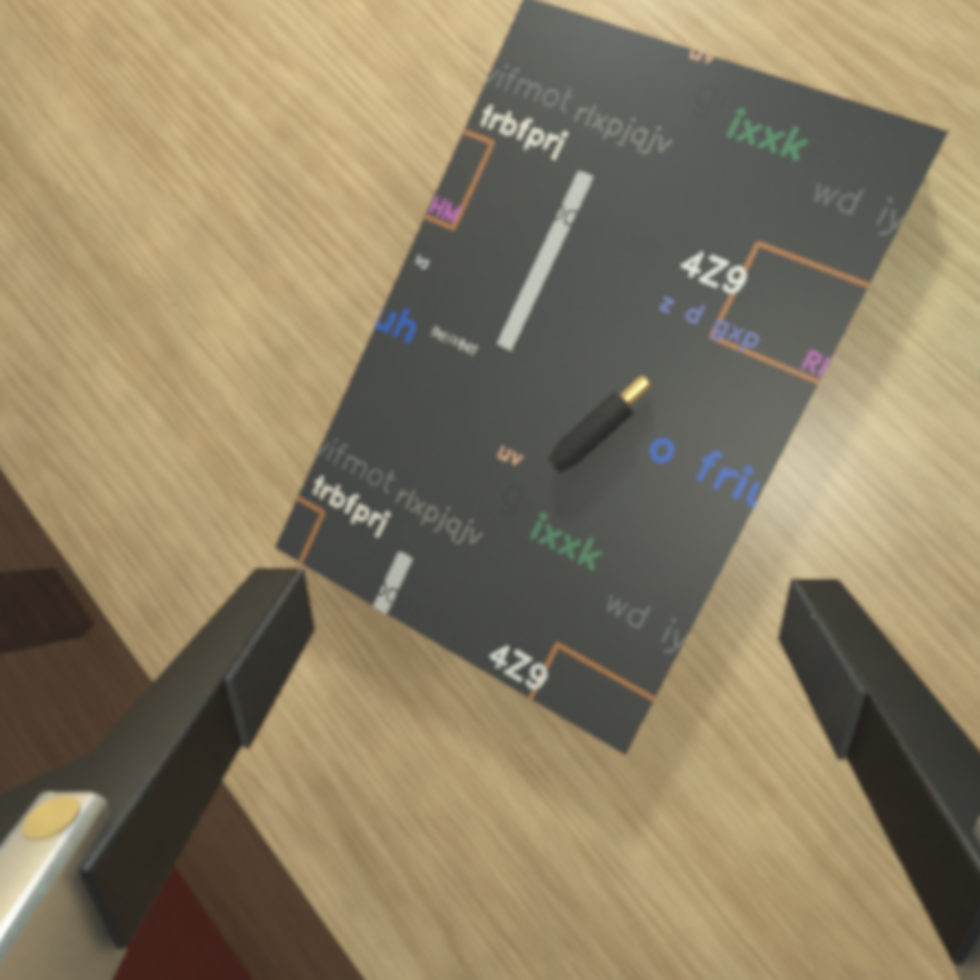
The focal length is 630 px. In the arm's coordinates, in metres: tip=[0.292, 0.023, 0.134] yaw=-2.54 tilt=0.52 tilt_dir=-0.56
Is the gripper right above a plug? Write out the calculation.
Plug: at (596, 426)
Where the gripper would land: (621, 558)
Gap right in the picture ≈ -0.008 m
Gap up in the picture ≈ 0.047 m
Picture right, in the arm's axes = (cos(yaw), sin(yaw)) = (cos(-2.54), sin(-2.54)) = (-0.824, -0.566)
Picture up, in the arm's axes = (-sin(yaw), cos(yaw)) = (0.566, -0.824)
Move = gap right × picture right + gap up × picture up = -0.008 × (-0.824, -0.566) + 0.047 × (0.566, -0.824) = (0.033, -0.034) m
Target = tip + move = (0.292, 0.023) + (0.033, -0.034) = (0.325, -0.011) m
Length of the move = √(0.033² + (-0.034)²) = 0.047 m
Lined up (within 0.02 m)? 0.047 ≥ 0.02, so no
